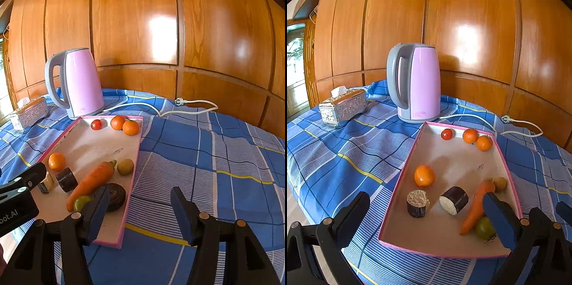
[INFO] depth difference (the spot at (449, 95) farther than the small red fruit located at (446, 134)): 223 mm
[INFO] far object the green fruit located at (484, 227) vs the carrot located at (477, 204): the carrot
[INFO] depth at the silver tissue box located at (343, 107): 382 mm
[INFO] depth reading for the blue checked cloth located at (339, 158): 254 mm
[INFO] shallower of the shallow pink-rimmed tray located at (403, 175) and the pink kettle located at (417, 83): the shallow pink-rimmed tray
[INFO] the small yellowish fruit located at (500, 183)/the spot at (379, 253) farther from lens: the small yellowish fruit located at (500, 183)
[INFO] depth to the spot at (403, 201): 183 mm
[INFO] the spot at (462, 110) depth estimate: 533 mm
